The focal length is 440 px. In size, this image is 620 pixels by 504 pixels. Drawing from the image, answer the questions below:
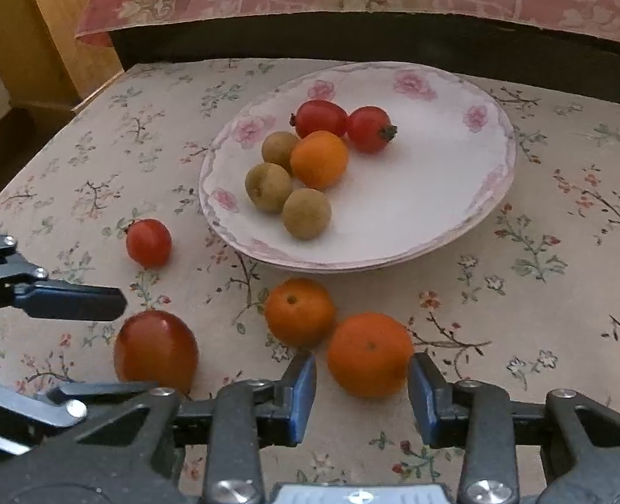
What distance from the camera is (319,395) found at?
0.189 m

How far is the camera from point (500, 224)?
223mm

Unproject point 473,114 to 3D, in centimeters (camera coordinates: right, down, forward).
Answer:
(10.0, -8.7, 25.0)

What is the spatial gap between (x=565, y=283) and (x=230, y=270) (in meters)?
0.181

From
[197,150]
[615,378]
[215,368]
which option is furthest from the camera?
[197,150]

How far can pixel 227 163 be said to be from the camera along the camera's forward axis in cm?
26.9

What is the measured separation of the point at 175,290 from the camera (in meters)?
0.247

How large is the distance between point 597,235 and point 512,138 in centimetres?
7.2

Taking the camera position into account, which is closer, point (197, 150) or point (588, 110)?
point (588, 110)

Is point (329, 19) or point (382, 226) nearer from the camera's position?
point (382, 226)

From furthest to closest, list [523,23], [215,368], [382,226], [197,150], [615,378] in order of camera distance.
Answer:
[197,150] → [523,23] → [382,226] → [215,368] → [615,378]

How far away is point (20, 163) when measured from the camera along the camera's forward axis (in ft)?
3.286

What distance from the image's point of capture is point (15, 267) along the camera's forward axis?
172mm

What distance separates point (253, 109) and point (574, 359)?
9.77 inches

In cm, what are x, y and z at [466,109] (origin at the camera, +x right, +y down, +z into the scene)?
(9.8, -9.2, 25.5)

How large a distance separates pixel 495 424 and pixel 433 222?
0.511 ft

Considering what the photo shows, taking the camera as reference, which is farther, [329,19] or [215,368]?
[329,19]

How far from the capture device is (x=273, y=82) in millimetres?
369

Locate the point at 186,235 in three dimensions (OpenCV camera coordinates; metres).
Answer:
(-0.080, -0.011, 0.274)

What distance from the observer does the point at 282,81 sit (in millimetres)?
366

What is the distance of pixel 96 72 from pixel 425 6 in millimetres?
770

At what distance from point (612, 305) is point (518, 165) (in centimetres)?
10.8

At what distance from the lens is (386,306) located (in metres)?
0.210
